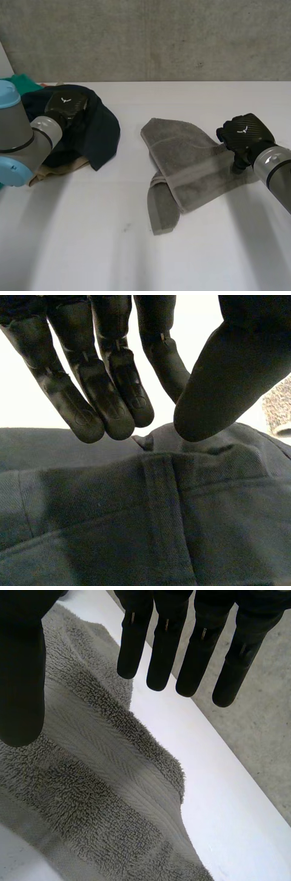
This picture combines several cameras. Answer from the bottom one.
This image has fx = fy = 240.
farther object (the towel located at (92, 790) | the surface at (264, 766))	surface at (264, 766)
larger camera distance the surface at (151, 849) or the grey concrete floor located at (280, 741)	grey concrete floor located at (280, 741)
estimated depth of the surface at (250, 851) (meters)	0.385
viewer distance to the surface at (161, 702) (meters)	0.504
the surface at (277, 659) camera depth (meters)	0.549
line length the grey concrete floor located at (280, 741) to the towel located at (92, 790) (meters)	0.536
